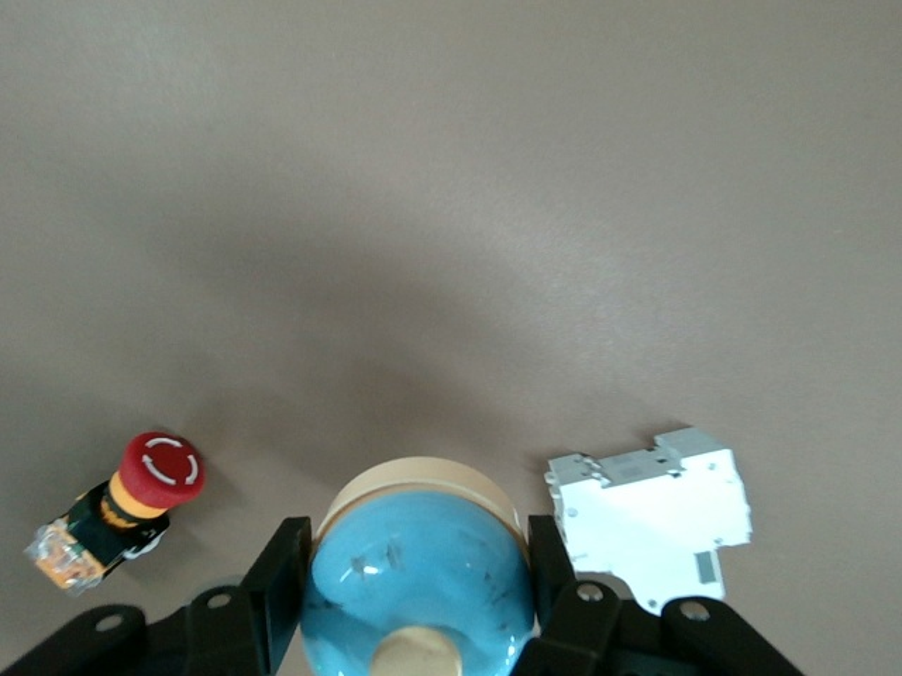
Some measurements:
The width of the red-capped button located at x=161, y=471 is 4cm.
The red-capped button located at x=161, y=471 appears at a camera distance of 24cm.
